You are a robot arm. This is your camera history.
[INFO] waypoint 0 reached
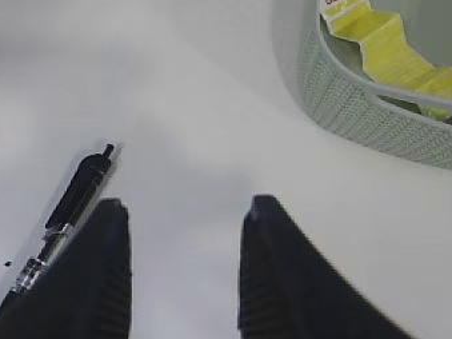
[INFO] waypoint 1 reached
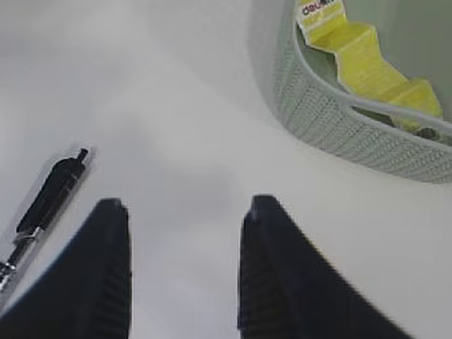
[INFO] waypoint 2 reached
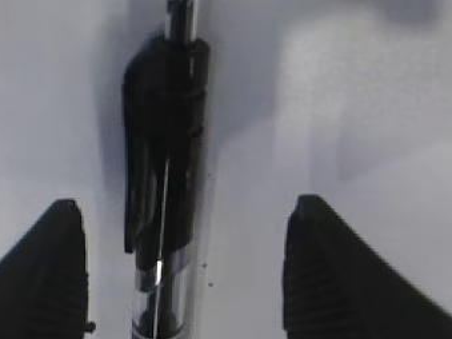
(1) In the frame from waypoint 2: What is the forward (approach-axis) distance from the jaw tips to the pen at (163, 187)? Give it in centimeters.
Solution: 0.7 cm
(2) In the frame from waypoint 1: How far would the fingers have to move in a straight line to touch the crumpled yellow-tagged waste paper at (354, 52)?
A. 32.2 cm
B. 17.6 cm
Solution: A.
